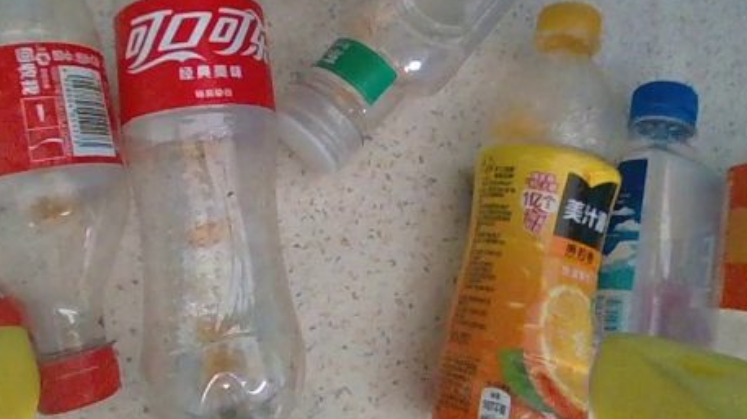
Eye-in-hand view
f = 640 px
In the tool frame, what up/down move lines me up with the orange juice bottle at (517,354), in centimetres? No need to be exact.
down 11 cm
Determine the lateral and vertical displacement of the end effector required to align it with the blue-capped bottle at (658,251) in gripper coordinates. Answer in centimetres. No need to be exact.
right 15 cm, down 10 cm
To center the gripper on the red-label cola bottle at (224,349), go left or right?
left
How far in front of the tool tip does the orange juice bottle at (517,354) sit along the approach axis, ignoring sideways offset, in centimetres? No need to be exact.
11 cm
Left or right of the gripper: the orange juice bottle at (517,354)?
right
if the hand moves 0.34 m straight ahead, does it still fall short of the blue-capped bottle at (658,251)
no
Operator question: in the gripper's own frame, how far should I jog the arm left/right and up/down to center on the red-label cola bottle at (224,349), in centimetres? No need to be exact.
left 3 cm, down 10 cm
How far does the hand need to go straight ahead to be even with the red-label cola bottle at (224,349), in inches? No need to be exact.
4 in
